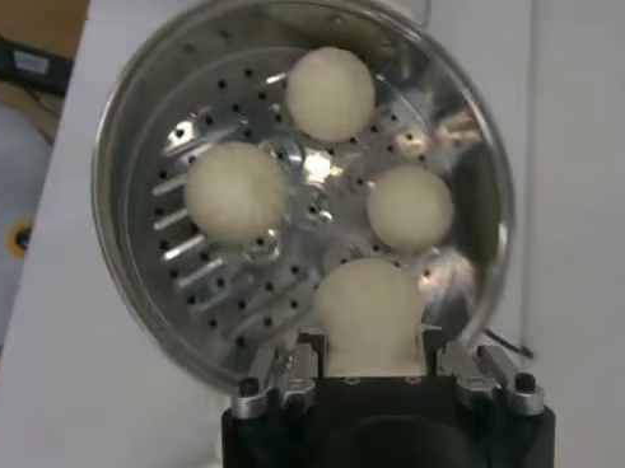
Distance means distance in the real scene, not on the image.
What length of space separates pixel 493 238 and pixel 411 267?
7.8 cm

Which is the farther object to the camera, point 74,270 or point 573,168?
point 573,168

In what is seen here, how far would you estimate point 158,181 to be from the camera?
335 mm

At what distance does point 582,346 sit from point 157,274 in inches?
18.13

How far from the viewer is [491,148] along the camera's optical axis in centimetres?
32.3

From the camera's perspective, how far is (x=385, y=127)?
0.387 m

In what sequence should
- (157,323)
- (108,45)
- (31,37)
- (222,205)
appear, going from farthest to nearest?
(31,37) → (108,45) → (222,205) → (157,323)

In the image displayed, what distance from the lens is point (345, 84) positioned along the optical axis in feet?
1.105

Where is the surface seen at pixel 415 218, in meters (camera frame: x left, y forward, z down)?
(-0.084, 0.335, -0.013)

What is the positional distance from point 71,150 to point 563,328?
1.957ft

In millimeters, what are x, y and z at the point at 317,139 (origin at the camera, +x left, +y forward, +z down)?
(-5, 368, -82)

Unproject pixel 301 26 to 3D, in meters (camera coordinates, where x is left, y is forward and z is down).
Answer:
(0.008, 0.344, -0.168)

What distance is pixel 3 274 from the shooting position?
0.889m

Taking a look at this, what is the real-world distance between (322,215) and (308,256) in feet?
0.125

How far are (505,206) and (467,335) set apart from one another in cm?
10.6

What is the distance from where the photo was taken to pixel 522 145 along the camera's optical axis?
55.8cm

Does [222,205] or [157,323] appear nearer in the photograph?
[157,323]

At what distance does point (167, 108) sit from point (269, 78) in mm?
89

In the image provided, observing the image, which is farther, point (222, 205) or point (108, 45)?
point (108, 45)

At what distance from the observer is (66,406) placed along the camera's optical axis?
423 mm

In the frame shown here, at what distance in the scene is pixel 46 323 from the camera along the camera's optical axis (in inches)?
17.06

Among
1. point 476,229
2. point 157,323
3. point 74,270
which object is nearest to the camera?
point 157,323

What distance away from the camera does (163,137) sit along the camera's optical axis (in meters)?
0.340
